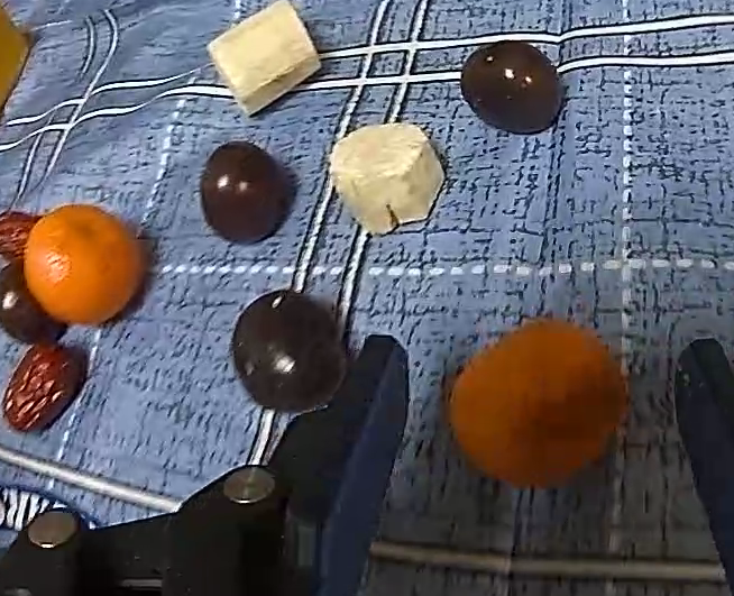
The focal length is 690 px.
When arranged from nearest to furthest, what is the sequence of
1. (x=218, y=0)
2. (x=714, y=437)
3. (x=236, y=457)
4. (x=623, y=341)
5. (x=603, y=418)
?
(x=714, y=437) → (x=603, y=418) → (x=623, y=341) → (x=236, y=457) → (x=218, y=0)

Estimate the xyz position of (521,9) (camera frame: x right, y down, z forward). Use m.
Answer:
(0.048, -0.094, 0.206)

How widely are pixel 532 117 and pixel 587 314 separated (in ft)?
0.19

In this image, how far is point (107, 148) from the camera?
0.25 meters

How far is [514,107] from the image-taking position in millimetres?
172

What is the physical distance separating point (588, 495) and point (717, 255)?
0.06m

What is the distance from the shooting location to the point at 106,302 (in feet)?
0.63

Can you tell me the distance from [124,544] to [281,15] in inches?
6.82

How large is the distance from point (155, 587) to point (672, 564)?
0.306ft

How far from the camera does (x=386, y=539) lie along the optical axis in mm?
143

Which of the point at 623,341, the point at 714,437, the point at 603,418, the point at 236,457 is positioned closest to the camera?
the point at 714,437

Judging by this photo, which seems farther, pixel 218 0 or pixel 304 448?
pixel 218 0

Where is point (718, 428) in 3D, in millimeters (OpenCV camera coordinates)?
(48, 20, 87)

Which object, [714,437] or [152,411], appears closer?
[714,437]

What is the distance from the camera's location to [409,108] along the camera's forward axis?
20.1 cm

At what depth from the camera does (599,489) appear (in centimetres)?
13.0

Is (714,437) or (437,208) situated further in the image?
(437,208)

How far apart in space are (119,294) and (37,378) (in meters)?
0.04

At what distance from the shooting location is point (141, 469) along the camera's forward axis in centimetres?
17.6

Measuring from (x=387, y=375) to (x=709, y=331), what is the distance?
73 millimetres

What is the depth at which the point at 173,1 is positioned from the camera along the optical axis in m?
0.28

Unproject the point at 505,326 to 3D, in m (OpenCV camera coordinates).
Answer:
(0.031, 0.007, 0.155)

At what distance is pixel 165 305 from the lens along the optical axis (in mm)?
200
